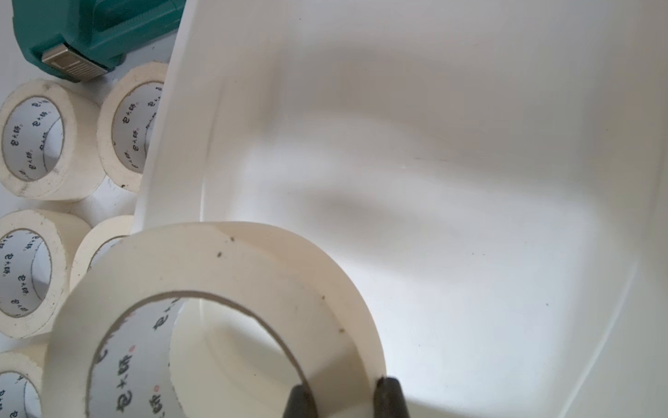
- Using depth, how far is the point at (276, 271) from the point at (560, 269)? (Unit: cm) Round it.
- Approximately 24 cm.
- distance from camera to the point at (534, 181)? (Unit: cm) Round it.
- I'd say 24 cm.
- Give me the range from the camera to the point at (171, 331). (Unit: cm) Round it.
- Roughly 14 cm from the viewpoint.
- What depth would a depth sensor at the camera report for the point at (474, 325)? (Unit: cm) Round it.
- Around 24 cm.
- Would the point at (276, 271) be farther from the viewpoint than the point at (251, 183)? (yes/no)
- No.
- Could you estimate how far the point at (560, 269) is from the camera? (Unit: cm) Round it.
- Somewhere near 23 cm.
